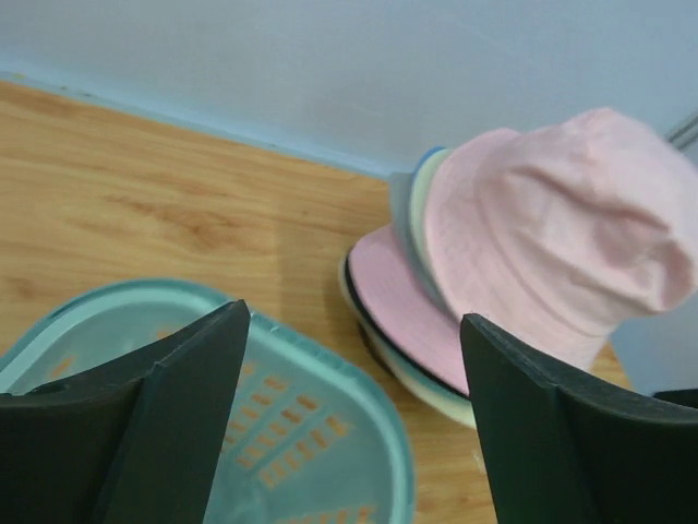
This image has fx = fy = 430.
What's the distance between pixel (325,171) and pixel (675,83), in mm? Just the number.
558
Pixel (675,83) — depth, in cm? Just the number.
64.9
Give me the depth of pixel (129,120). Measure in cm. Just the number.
49.2
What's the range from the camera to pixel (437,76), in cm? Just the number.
56.3
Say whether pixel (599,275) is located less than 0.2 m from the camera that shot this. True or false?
false
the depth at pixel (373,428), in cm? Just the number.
23.3
